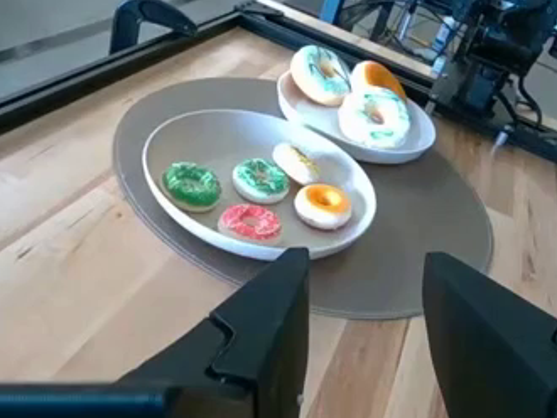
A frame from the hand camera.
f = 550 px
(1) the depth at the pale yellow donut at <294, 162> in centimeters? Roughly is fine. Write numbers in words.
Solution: Forty-nine centimetres
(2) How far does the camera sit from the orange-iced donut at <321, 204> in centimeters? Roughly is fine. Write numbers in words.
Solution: Forty-seven centimetres
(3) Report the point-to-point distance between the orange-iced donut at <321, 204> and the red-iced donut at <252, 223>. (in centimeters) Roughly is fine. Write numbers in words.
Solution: Seven centimetres
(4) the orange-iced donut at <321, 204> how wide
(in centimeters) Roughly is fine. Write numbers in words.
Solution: Five centimetres
